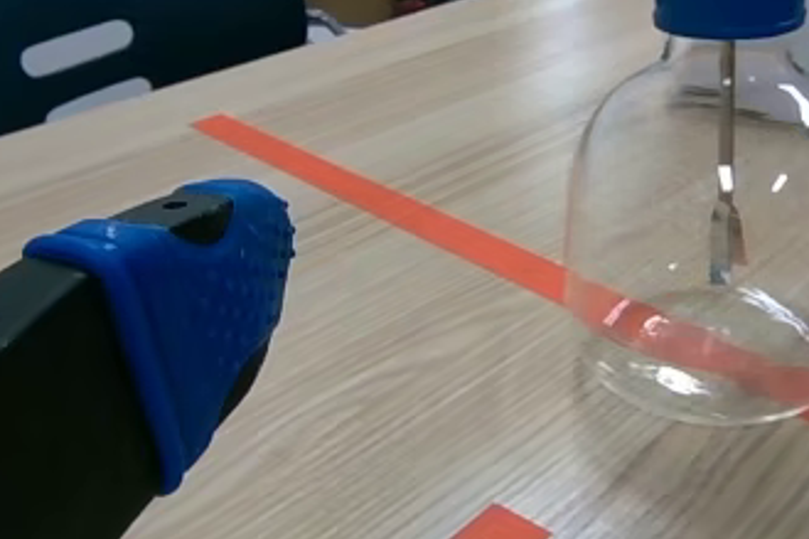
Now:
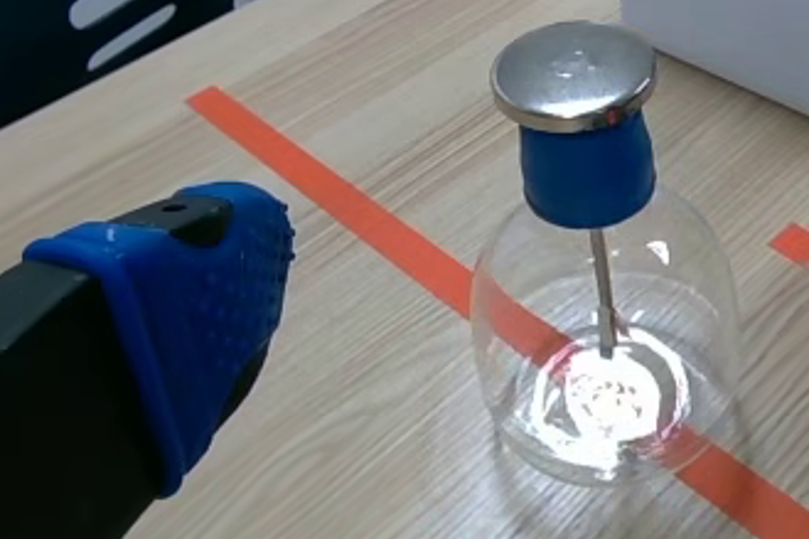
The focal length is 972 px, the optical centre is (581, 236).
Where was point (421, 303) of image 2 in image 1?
[471, 276]
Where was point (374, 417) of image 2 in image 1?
[424, 372]
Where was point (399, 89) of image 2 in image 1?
[428, 118]
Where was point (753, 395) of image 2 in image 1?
out of view
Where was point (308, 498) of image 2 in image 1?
[344, 449]
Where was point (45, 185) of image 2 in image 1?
[23, 184]
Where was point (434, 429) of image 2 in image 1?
[499, 383]
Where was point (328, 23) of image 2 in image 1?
[346, 73]
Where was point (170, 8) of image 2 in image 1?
hidden
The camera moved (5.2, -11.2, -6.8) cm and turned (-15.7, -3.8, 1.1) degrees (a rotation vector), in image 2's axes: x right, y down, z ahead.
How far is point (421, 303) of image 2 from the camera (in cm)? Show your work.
Match in image 1: (471, 276)
Lens distortion: small
Without the rotation = (471, 276) rotated by (15.7, 3.8, -1.1) degrees = (532, 7)
Parallax in y = 7 − 303 = -296 px
Pixels from centre = 7 − 236 = -229 px
Depth = (focal length × move down − pixels from centre × move ahead) ÷ parallax = (972 × (-11.2) − (-229) × (-6.8)) ÷ (-296) = (-10886.4 − 1557.2) ÷ (-296) = -12443.6 ÷ (-296) = 42.0 cm
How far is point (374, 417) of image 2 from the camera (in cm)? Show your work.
Match in image 1: (424, 372)
Lens distortion: small
Without the rotation = (424, 372) rotated by (15.7, 3.8, -1.1) degrees = (490, 106)
Parallax in y = 106 − 417 = -311 px
Pixels from centre = 106 − 236 = -130 px
Depth = (focal length × move down − pixels from centre × move ahead) ÷ parallax = (972 × (-11.2) − (-130) × (-6.8)) ÷ (-311) = (-10886.4 − 884) ÷ (-311) = -11770.4 ÷ (-311) = 37.8 cm
